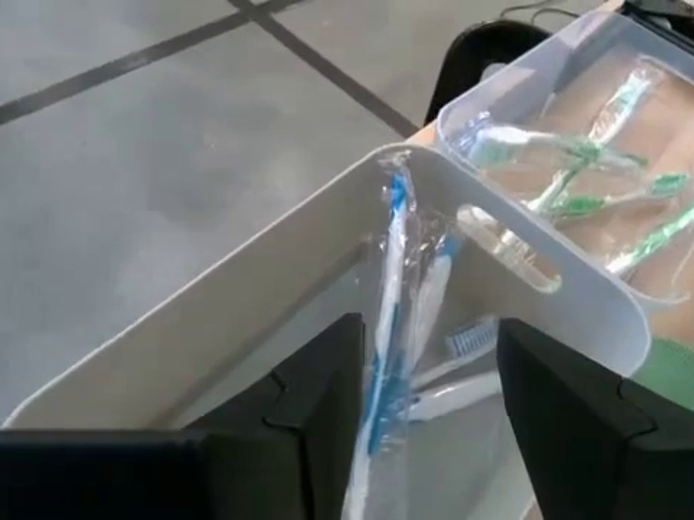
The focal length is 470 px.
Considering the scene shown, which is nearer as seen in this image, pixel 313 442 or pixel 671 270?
pixel 313 442

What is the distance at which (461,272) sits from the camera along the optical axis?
226mm

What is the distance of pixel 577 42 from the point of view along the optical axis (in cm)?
30.6

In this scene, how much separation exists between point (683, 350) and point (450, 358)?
4.40 inches

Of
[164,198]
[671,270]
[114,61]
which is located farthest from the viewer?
[114,61]

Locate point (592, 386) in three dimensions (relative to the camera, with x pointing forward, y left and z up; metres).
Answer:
(0.067, -0.037, -0.019)

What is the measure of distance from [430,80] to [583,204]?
1594 millimetres

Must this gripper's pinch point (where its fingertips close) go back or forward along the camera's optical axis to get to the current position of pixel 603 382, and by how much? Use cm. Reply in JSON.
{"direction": "back", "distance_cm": 3.9}

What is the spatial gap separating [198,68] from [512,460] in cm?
169.5

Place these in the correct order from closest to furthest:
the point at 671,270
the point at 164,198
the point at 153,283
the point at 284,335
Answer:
the point at 284,335 → the point at 671,270 → the point at 153,283 → the point at 164,198

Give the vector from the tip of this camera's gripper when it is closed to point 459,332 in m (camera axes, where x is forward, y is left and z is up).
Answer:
(0.123, -0.036, -0.017)

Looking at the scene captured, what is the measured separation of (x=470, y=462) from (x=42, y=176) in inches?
57.24

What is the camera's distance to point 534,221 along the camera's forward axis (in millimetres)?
193

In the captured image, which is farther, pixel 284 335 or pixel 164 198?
pixel 164 198

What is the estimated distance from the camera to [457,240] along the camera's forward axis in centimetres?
21.9

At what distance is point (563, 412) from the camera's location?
71 millimetres

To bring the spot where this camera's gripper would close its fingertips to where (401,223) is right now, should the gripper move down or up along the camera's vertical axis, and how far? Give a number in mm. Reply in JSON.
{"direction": "up", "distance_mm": 36}

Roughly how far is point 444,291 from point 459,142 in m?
0.072

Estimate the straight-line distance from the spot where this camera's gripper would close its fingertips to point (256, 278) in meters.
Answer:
0.102

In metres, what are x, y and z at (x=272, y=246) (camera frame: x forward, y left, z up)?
(0.187, 0.029, 0.005)

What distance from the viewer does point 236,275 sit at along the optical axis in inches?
7.08

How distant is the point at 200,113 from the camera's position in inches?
59.67

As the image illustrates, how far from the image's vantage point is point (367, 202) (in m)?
0.220

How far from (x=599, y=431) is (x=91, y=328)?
123.3cm

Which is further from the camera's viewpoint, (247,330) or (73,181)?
(73,181)

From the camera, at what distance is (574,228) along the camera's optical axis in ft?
0.920

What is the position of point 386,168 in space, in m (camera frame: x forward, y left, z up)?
(0.205, -0.018, 0.040)
